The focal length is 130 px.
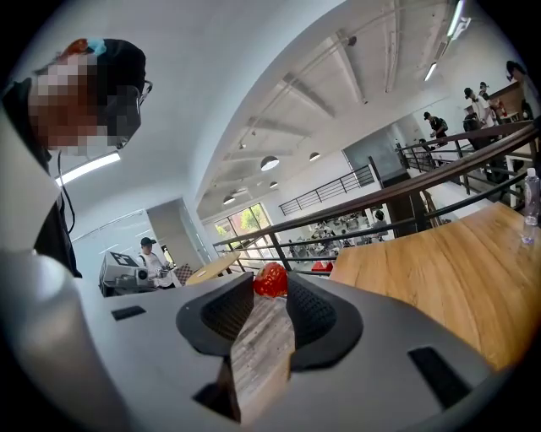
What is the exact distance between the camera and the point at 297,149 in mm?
5012

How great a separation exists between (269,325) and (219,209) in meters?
4.84

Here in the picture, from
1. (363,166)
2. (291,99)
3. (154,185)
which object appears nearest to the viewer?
(154,185)

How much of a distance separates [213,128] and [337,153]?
499.3 cm

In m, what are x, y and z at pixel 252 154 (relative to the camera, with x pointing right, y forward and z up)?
(-0.625, 3.796, 1.965)

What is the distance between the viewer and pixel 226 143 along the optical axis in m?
1.15

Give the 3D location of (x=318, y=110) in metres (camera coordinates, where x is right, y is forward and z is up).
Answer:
(1.382, 3.090, 3.190)

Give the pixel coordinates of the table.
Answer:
[439,254]

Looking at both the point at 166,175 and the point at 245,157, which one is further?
the point at 245,157

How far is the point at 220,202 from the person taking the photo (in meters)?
5.18

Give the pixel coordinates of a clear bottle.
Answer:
(530, 206)

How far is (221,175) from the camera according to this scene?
4424 mm

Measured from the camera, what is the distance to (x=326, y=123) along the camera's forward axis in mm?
3935

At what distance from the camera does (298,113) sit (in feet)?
9.74

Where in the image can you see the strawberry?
[270,279]

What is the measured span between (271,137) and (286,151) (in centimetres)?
131.4

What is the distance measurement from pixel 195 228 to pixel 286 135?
3668 millimetres

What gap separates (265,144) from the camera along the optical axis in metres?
3.68

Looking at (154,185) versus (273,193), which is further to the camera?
(273,193)

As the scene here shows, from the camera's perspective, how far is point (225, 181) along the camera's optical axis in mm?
4898
